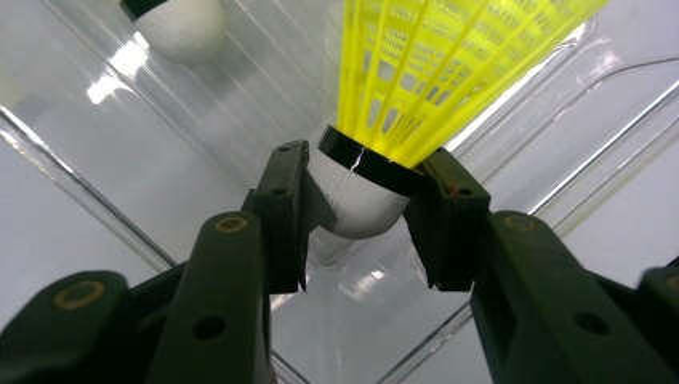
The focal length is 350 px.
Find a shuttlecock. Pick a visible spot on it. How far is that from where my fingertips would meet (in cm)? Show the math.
Where the fingertips would meet: pixel (355, 177), depth ≈ 10.8 cm
Shuttlecock: pixel (180, 24), depth ≈ 10.0 cm
Ahead = object depth − fingertip depth = 10.0 − 10.8 = -0.8 cm
Right of the fingertips ≈ -5.1 cm
Down from the fingertips ≈ -4.4 cm
Distance = √(ahead² + right² + down²) = √((-0.8)² + (-5.1)² + (-4.4)²) = 6.8 cm
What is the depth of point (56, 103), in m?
0.128
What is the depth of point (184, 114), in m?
0.133
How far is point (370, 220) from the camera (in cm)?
9.7
